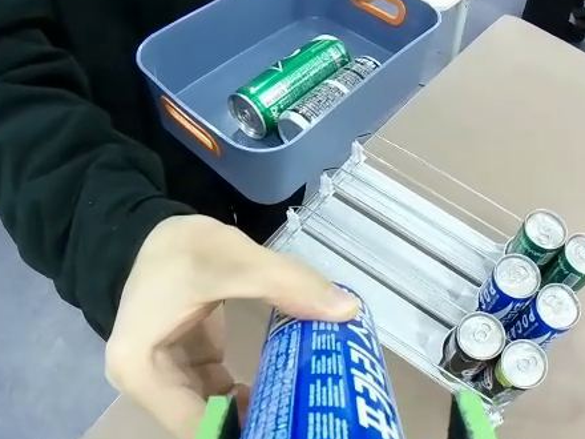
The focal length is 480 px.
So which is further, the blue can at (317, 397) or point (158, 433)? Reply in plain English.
In terms of distance to the camera, between the blue can at (317, 397) and point (158, 433) the larger belongs to point (158, 433).
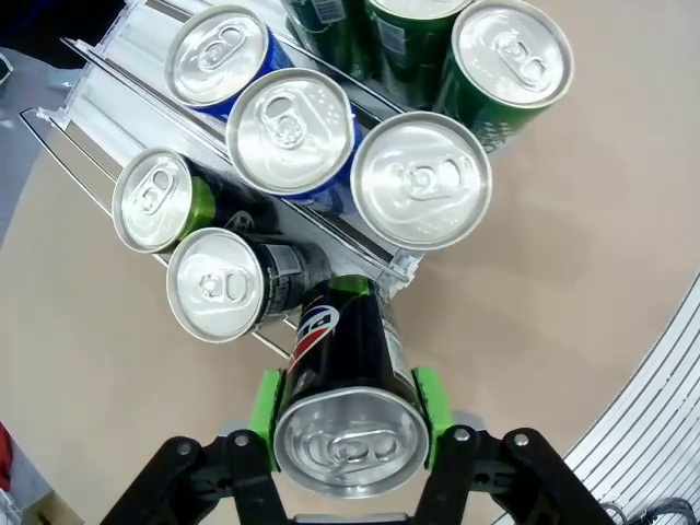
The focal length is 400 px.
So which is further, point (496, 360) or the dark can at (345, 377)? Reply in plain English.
In terms of distance to the camera, between point (496, 360) and the dark can at (345, 377) the larger belongs to point (496, 360).
